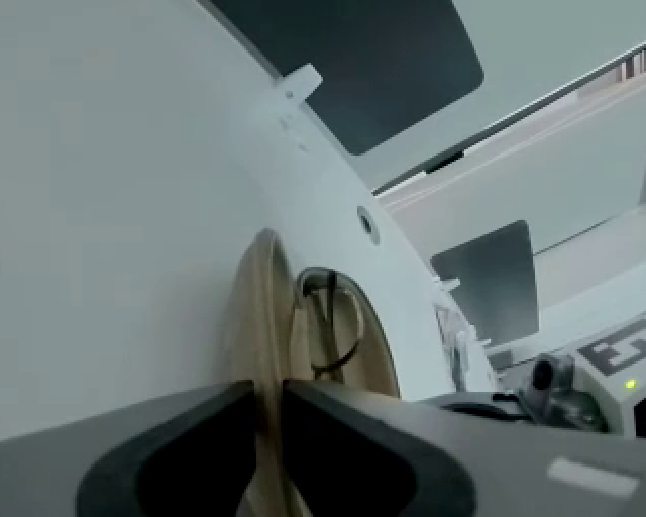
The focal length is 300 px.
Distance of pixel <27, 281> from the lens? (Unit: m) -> 0.087
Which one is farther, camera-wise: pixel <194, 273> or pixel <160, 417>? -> pixel <194, 273>
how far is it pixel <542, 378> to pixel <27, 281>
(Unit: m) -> 0.273
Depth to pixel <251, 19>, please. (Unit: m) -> 0.307
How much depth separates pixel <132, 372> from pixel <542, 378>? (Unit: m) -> 0.054
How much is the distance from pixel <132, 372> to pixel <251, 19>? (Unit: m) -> 0.398
